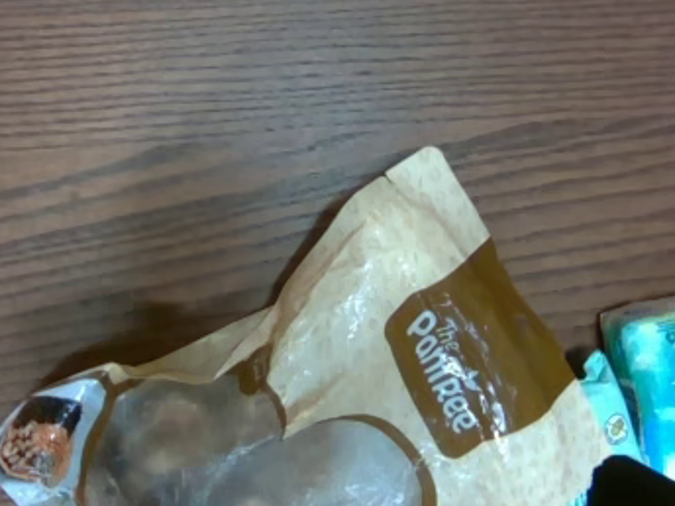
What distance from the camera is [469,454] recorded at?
9.81 inches

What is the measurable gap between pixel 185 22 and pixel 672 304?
23.7cm

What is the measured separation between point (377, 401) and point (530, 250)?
105mm

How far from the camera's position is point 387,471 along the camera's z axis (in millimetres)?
241

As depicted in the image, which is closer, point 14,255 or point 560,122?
point 14,255

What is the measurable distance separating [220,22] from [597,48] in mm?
165

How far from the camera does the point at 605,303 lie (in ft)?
0.975

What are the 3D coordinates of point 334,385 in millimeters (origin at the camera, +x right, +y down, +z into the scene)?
(-2, 47, 228)

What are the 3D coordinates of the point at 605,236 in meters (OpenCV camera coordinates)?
(0.119, -0.007, 0.295)

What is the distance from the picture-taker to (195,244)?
10.52 inches

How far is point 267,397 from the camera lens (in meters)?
0.225

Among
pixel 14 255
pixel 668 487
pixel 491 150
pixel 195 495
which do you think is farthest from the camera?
pixel 491 150

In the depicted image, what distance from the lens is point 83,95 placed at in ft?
0.840

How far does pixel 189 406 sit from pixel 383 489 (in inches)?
3.09

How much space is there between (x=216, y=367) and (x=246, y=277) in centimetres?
4.5

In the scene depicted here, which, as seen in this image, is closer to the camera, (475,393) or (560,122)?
(475,393)

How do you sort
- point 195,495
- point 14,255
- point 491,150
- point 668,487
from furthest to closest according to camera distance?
point 491,150
point 14,255
point 195,495
point 668,487

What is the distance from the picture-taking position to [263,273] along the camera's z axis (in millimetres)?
273

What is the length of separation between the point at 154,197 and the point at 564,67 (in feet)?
0.613

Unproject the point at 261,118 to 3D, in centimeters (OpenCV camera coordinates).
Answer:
(-3.2, -5.7, 26.8)

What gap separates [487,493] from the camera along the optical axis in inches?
10.03

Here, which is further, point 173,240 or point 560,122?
point 560,122

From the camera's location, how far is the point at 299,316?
227 millimetres
